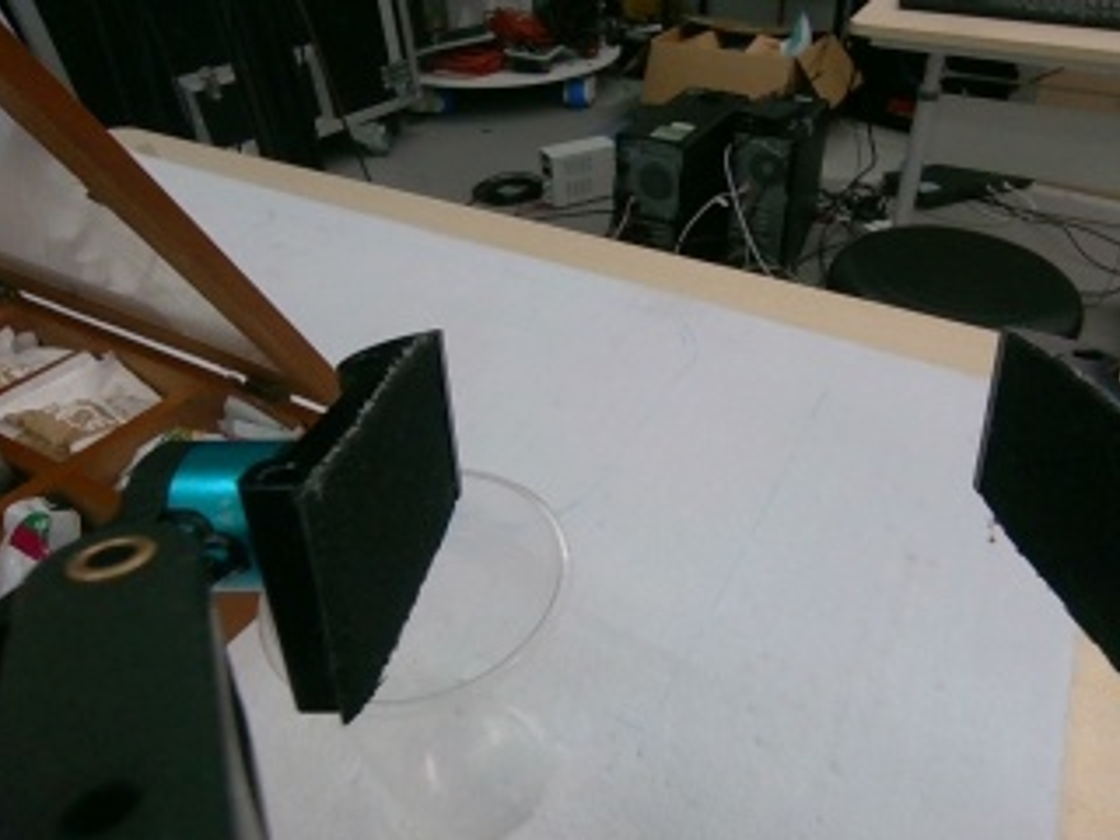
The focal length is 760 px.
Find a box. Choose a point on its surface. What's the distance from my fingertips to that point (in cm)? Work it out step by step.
Where the fingertips would meet: pixel (718, 463), depth ~ 11.2 cm
Box: pixel (705, 54), depth ~ 256.3 cm
Forward = object depth - fingertip depth = 256.3 - 11.2 = 245.1 cm
Right of the fingertips ~ 15.1 cm
Down from the fingertips ~ -123.8 cm
Distance = sqrt(forward**2 + right**2 + down**2) = sqrt(245.1**2 + 15.1**2 + (-123.8)**2) = 275.0 cm
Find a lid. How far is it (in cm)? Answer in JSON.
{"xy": [47, 215], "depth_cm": 24.3}
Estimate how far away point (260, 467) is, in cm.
7.4
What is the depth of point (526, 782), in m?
0.23
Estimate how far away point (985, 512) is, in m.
0.32
